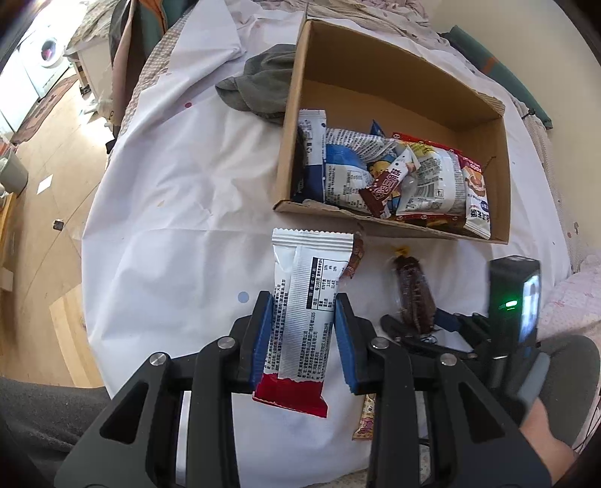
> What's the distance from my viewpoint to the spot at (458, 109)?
The depth is 0.23 meters.
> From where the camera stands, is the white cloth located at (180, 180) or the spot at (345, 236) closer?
Going with the spot at (345, 236).
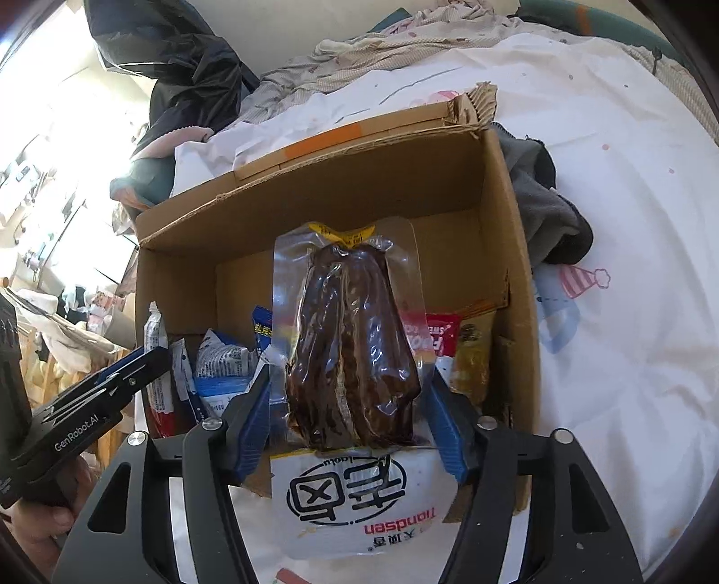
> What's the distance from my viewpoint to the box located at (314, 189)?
The depth is 0.16 meters.
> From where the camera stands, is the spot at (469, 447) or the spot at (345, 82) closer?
Going with the spot at (469, 447).
